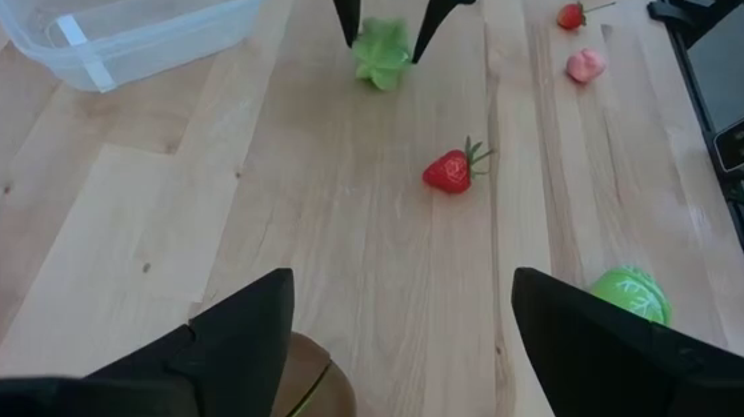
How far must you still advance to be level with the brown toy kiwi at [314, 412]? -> 6.3cm.
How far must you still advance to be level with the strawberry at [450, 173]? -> 20.6cm.
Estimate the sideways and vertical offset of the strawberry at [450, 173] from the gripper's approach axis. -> Right by 4.8cm; down by 2.2cm.
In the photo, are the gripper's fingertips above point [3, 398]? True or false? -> True.
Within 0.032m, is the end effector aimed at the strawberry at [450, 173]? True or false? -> False.
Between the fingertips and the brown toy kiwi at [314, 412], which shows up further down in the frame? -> The brown toy kiwi at [314, 412].
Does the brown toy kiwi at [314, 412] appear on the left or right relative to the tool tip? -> Left.
